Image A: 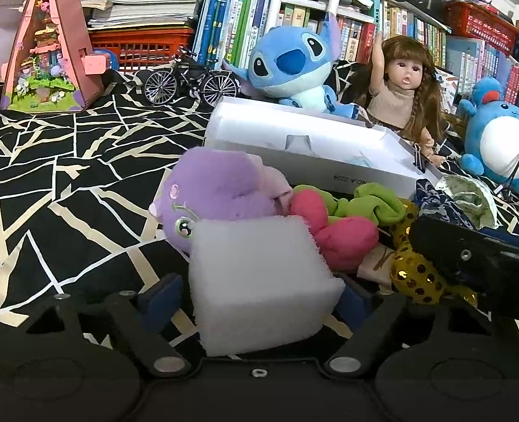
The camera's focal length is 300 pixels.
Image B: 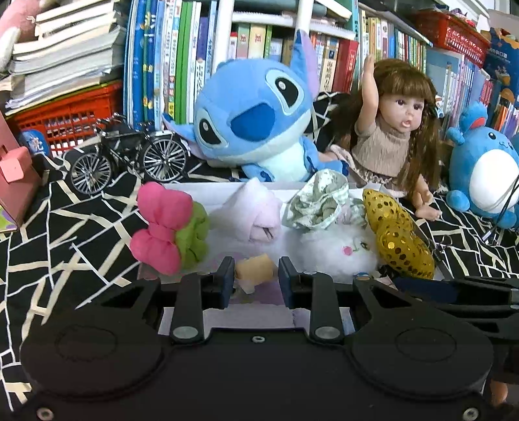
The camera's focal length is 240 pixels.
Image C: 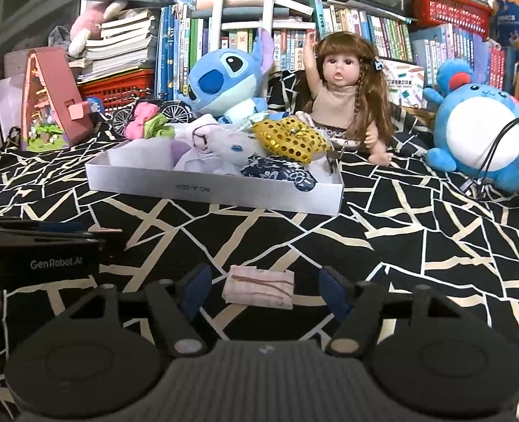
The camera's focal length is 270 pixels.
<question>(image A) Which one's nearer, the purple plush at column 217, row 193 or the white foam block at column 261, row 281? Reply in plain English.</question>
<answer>Of the purple plush at column 217, row 193 and the white foam block at column 261, row 281, the lower depth value goes to the white foam block.</answer>
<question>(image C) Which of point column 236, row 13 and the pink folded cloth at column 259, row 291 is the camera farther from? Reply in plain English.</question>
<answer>Given point column 236, row 13 and the pink folded cloth at column 259, row 291, the farther one from the lens is point column 236, row 13.</answer>
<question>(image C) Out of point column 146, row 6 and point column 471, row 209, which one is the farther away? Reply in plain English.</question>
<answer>As for point column 146, row 6 and point column 471, row 209, the farther away is point column 146, row 6.</answer>
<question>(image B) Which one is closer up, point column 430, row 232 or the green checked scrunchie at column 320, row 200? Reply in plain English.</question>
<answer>From the camera's viewpoint, the closer of point column 430, row 232 and the green checked scrunchie at column 320, row 200 is the green checked scrunchie at column 320, row 200.</answer>
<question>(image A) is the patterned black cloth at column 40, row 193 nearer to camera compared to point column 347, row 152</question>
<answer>yes</answer>
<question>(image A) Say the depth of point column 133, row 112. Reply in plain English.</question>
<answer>By my estimate, point column 133, row 112 is 0.437 metres from the camera.</answer>
